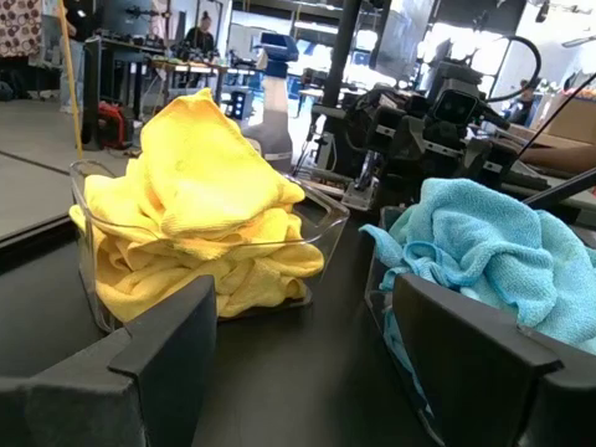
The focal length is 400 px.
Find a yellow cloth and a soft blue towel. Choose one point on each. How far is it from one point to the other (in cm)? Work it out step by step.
Yellow cloth: at (195, 219), depth ≈ 29.5 cm
Soft blue towel: at (488, 247), depth ≈ 28.5 cm
Gap in the image plane ≈ 21.1 cm
Depth gap = 29.5 − 28.5 = 1.0 cm
Straight-line distance = √(gap in the image plane² + depth gap²) = √(21.1² + 1.0²) = 21.1 cm
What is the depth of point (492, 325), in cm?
7.2
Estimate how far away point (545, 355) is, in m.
0.062
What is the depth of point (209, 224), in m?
0.298
